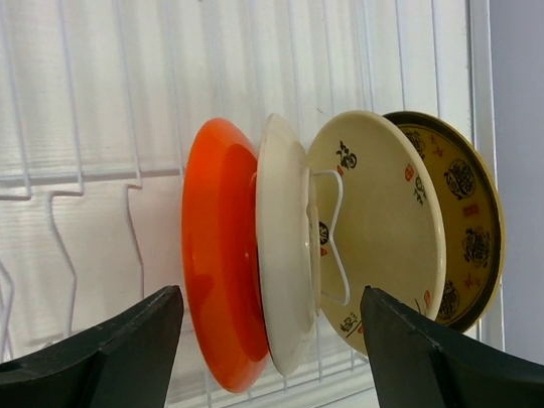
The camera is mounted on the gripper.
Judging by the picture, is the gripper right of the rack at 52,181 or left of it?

right

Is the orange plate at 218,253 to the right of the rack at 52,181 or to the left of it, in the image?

right

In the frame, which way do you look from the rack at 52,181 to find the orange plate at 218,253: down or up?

down

